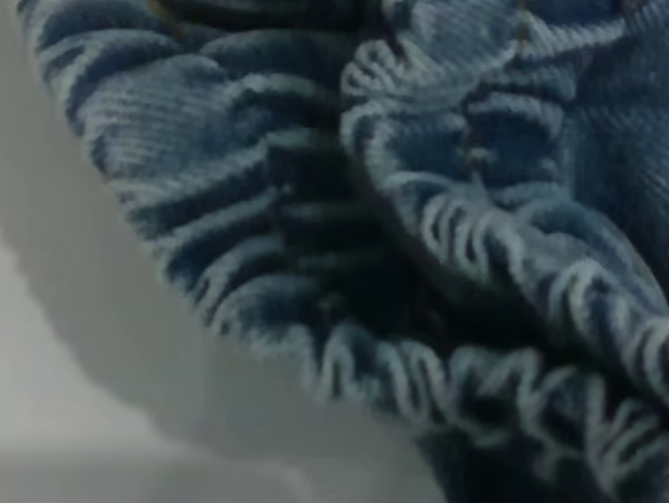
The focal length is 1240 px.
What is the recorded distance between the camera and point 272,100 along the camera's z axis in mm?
149

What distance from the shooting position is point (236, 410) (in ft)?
0.533

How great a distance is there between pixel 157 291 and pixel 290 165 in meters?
0.029

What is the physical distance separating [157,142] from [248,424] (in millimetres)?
42

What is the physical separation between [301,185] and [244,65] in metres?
0.017

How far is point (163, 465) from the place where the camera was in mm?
157

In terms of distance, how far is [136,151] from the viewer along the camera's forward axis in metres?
0.141

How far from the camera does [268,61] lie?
0.499ft

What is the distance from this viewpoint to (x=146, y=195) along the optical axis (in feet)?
0.458

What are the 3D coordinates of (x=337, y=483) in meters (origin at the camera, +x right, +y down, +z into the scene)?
(0.000, 0.031, 0.164)

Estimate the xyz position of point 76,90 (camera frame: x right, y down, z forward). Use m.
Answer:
(-0.029, -0.018, 0.143)

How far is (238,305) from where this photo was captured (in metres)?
0.139

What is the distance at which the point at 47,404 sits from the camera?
154 mm

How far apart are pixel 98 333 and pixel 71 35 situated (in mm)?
37

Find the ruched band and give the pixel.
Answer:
(505,351)
